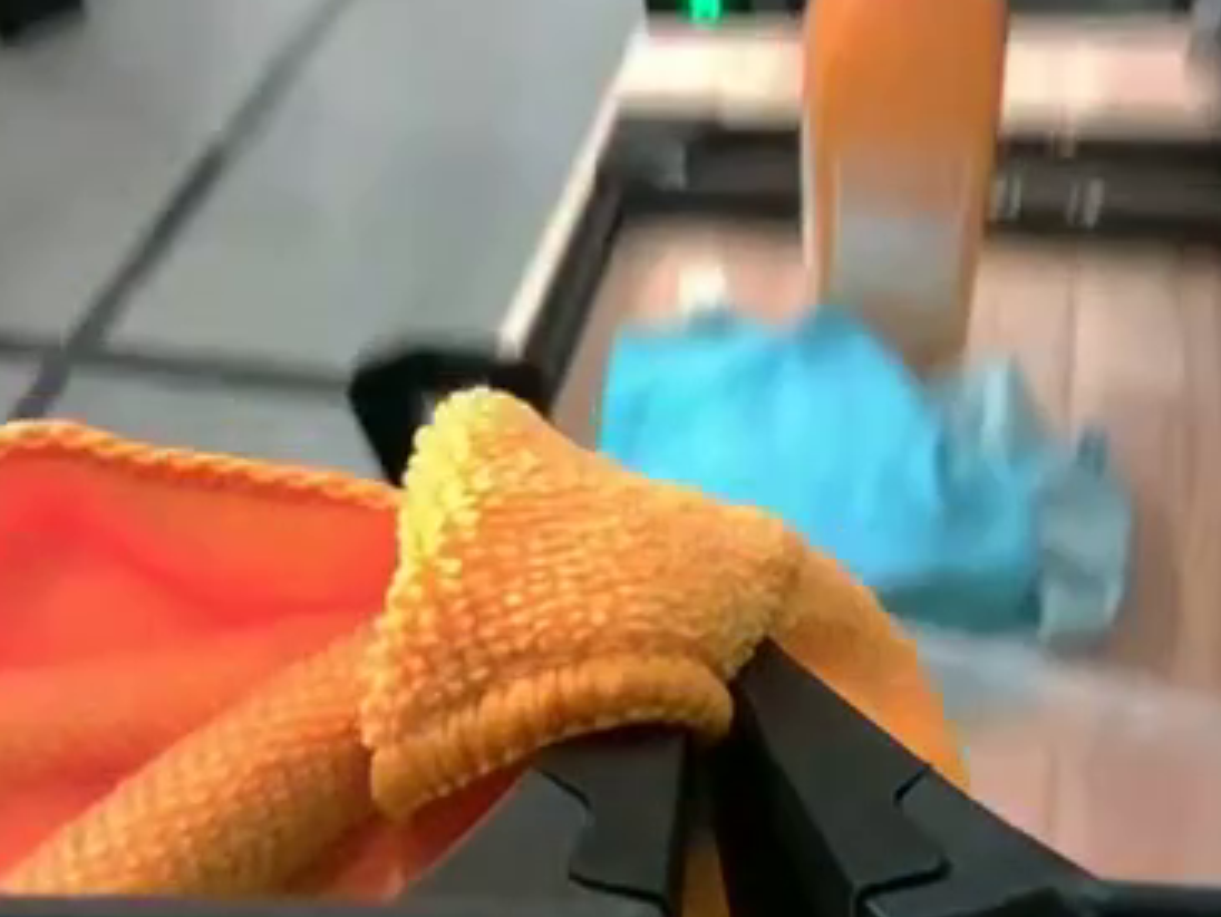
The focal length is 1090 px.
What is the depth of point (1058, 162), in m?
0.552
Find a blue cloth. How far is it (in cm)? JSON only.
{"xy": [971, 513], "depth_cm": 39.2}
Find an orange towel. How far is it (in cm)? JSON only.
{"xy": [189, 674], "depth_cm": 11.4}
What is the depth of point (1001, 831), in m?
0.066
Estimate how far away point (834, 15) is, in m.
0.388
